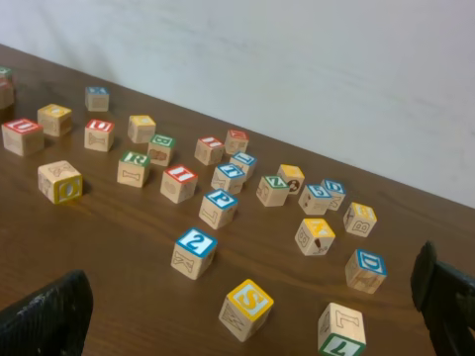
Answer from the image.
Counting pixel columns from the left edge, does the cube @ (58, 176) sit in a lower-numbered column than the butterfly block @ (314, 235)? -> yes
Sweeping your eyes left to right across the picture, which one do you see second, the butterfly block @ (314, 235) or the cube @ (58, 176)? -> the butterfly block
